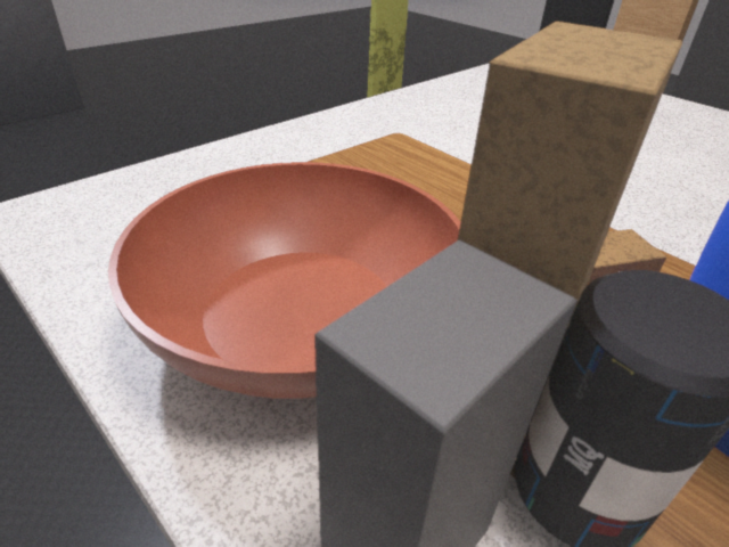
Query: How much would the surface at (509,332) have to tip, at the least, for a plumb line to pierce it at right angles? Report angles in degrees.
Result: 0
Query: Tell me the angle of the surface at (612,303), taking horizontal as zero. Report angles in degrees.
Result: 0
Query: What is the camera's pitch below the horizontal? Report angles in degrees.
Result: 38
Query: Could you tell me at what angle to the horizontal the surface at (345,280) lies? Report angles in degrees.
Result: 0
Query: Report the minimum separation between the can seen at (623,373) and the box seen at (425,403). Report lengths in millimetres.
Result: 22
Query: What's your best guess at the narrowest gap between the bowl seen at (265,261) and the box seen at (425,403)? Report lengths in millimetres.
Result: 29
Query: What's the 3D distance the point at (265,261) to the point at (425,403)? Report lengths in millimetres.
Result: 298
